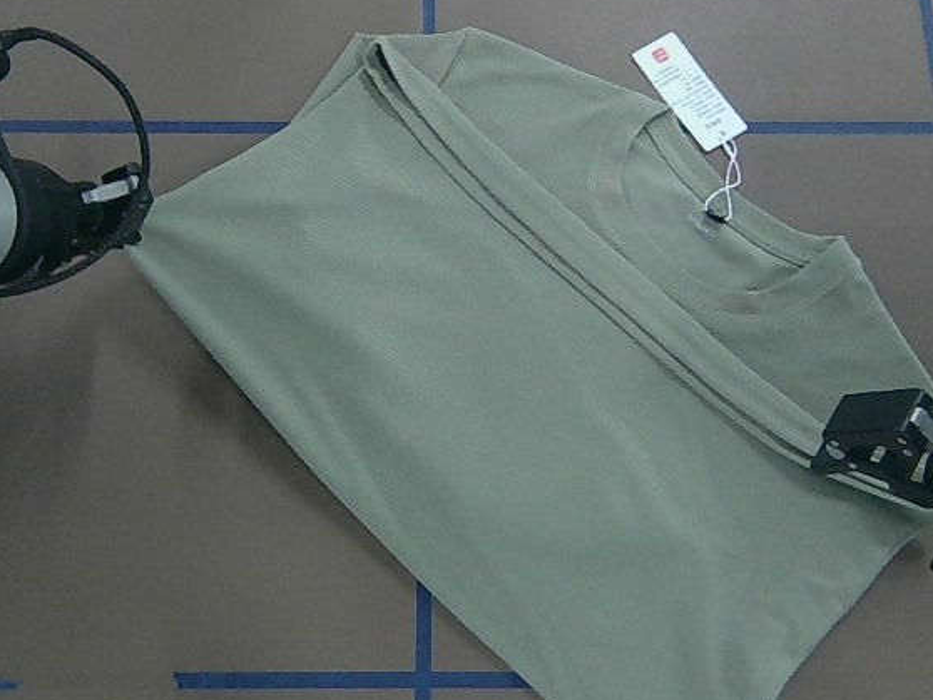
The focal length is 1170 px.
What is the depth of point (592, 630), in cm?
76.1
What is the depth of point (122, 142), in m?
0.891
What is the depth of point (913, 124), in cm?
90.1
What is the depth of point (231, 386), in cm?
82.2
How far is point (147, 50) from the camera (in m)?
0.925
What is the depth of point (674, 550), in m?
0.761
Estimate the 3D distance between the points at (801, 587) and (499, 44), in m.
0.459
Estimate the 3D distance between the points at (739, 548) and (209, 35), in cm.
55.5
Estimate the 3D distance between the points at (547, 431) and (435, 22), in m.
0.342
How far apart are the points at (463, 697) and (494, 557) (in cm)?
9.1
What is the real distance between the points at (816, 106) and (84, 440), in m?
0.599
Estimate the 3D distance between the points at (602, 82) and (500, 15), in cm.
10.2
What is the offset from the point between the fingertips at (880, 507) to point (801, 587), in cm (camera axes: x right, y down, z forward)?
-1.8, 7.1, 9.2
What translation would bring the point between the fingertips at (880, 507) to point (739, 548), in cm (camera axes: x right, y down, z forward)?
-5.5, 4.9, 10.4
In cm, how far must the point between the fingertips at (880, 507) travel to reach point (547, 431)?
23.0
